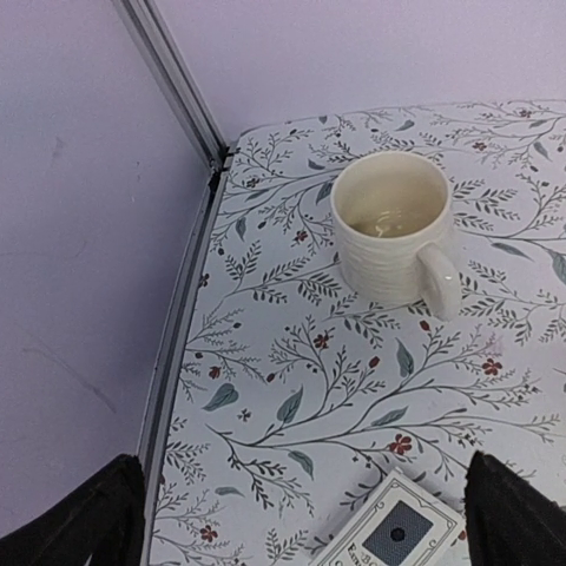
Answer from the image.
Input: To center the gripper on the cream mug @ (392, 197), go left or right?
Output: Compared with the jaws, the cream mug @ (392, 197) is off to the right.
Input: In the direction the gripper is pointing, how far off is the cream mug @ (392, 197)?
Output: Along the gripper's pointing direction, the cream mug @ (392, 197) lies ahead of the fingertips by 0.269 m.
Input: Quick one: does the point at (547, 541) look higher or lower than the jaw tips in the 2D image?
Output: The point at (547, 541) is lower in the 2D image.
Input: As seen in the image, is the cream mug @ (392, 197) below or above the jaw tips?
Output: In the image, the cream mug @ (392, 197) is above the jaw tips.
